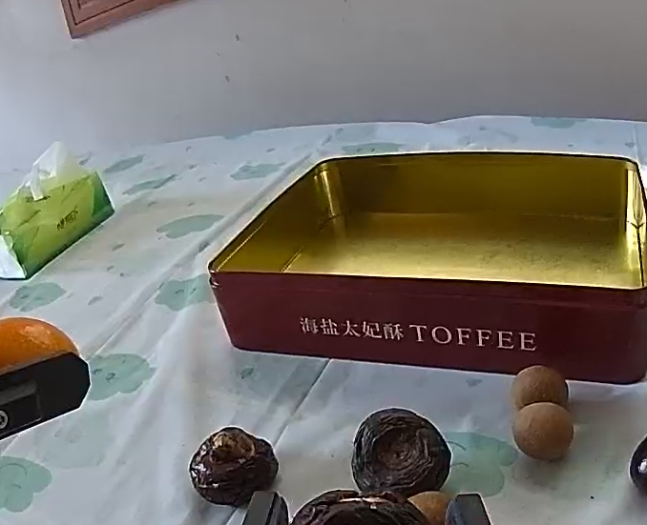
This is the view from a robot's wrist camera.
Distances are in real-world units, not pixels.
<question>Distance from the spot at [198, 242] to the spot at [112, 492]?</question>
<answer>About 26.8 centimeters apart.</answer>
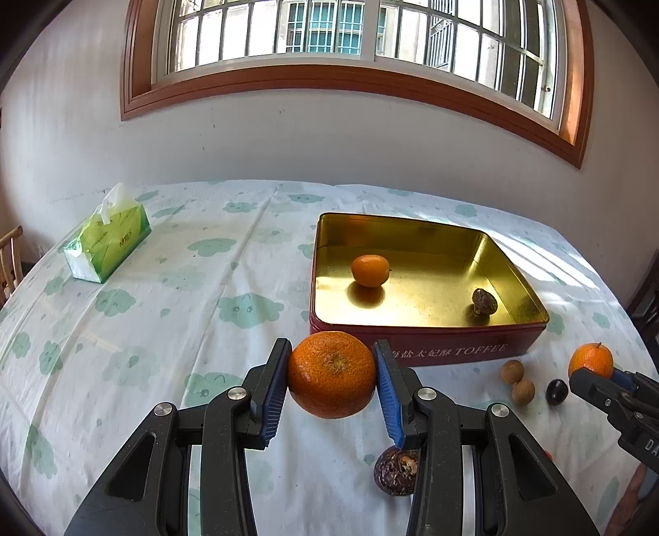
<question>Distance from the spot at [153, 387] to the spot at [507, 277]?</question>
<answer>About 39.0 centimeters apart.</answer>
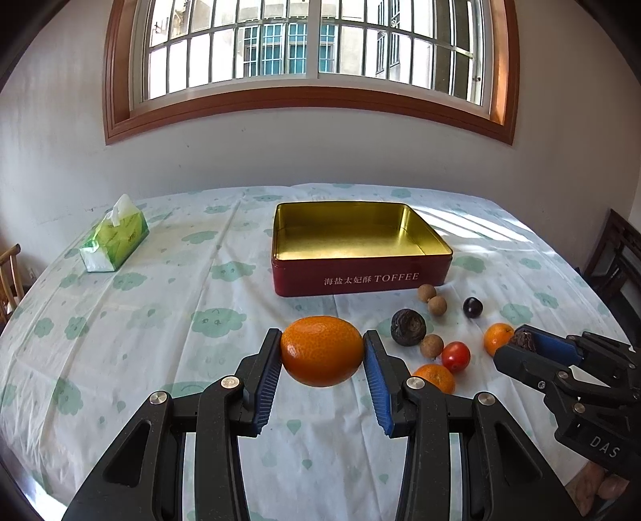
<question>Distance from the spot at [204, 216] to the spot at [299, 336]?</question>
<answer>About 46.5 centimeters apart.</answer>
